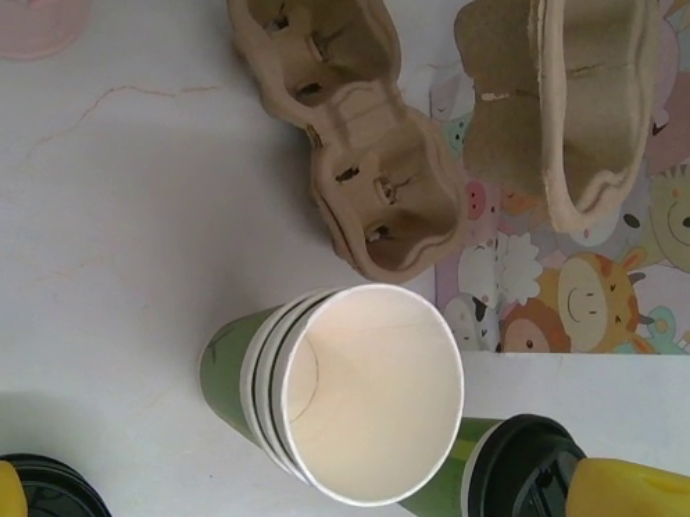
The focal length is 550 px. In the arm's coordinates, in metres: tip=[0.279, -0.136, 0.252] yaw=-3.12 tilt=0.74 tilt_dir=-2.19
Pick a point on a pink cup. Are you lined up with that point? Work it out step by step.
Pink cup: pixel (11, 4)
Going straight down, the gripper lands at: (88, 397)
Gap right in the image: about -0.049 m
Gap up in the image: about 0.180 m
Image right, in the arm's axes = (cos(yaw), sin(yaw)) = (cos(-3.12), sin(-3.12)) = (-1.000, -0.022)
Image up, in the arm's axes = (-sin(yaw), cos(yaw)) = (0.022, -1.000)
Move = gap right * image right + gap up * image up = -0.049 * (-1.000, -0.022) + 0.180 * (0.022, -1.000) = (0.053, -0.179) m
New position = tip + move = (0.279, -0.136) + (0.053, -0.179) = (0.332, -0.315) m
Length of the move = sqrt(0.053^2 + (-0.179)^2) = 0.187 m
Lined up (within 0.02 m)? 0.187 >= 0.02, so no
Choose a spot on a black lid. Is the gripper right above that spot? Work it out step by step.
Black lid: pixel (524, 473)
Going straight down, the gripper lands at: (88, 397)
Gap right in the image: about 0.195 m
Gap up in the image: about -0.039 m
Image right, in the arm's axes = (cos(yaw), sin(yaw)) = (cos(-3.12), sin(-3.12)) = (-1.000, -0.022)
Image up, in the arm's axes = (-sin(yaw), cos(yaw)) = (0.022, -1.000)
Move = gap right * image right + gap up * image up = 0.195 * (-1.000, -0.022) + (-0.039) * (0.022, -1.000) = (-0.196, 0.035) m
New position = tip + move = (0.279, -0.136) + (-0.196, 0.035) = (0.083, -0.101) m
Length of the move = sqrt((-0.196)^2 + 0.035^2) = 0.199 m
Lined up (within 0.02 m)? 0.199 >= 0.02, so no
